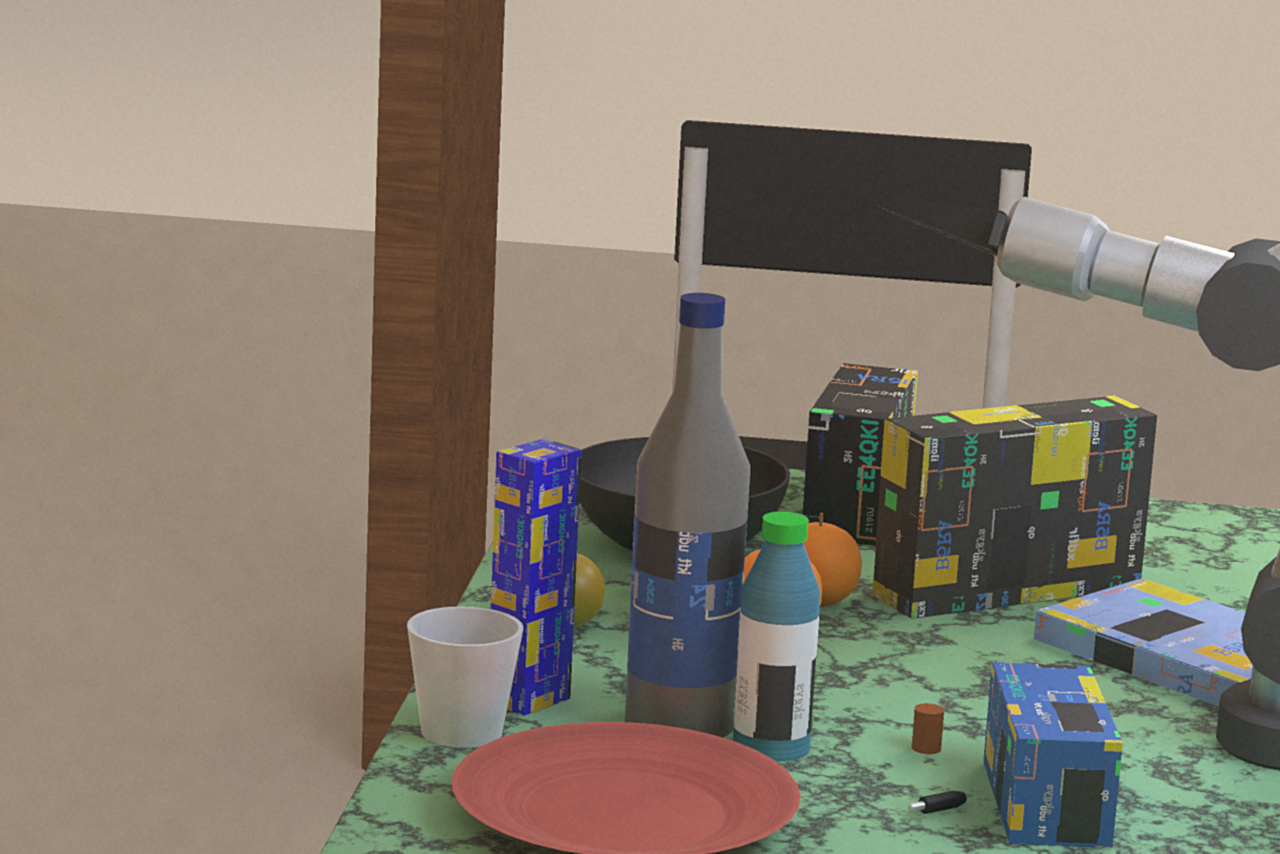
range to the box at 537,565: 2.15 m
lens-to-bottle at 689,543 distance: 2.10 m
closer to camera (the spot at 818,549 vs the plate at 625,789): the plate at 625,789
depth offset the spot at 49,299 relative to the cylinder at 927,728: 4.12 m
the spot at 1223,528 or the spot at 685,495 farther away: the spot at 1223,528
the spot at 1260,761 z distance from camera: 2.14 m
the spot at 1208,685 depth value: 2.26 m
